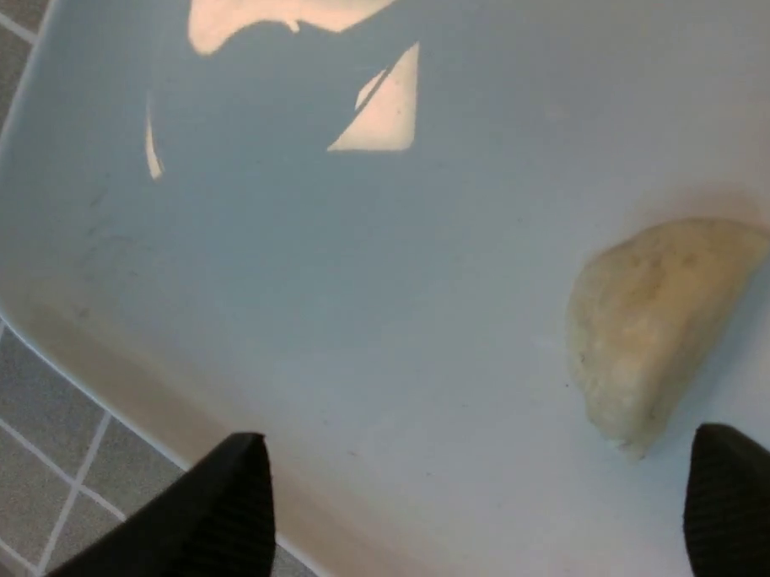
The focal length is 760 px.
Operator: Whats the length of the cream dumpling
Use inches.
Robot: 2.0 inches
Operator: What's the depth to the cream dumpling in inches?
Robot: 6.7 inches
Operator: Does the cream dumpling surpass 0.6 inches in width?
Robot: yes
